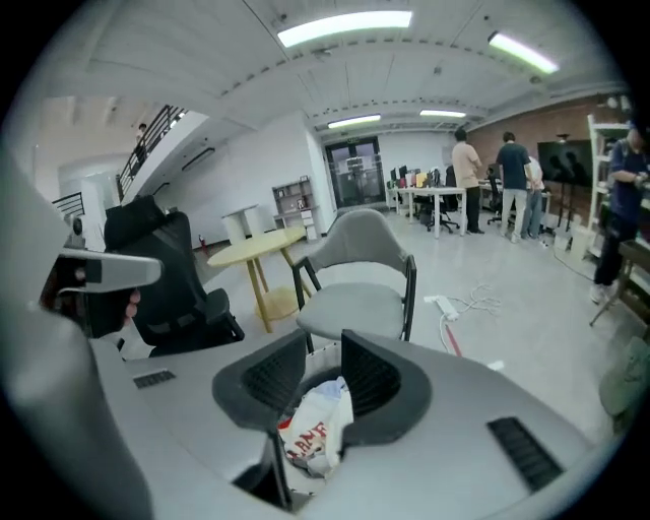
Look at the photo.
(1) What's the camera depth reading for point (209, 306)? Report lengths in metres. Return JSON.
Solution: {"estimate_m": 0.44}
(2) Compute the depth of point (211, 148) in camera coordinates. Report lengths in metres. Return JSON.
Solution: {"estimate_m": 2.38}
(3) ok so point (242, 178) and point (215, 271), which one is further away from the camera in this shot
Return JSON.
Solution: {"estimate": "point (242, 178)"}
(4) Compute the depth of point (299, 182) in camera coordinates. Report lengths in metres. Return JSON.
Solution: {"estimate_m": 2.94}
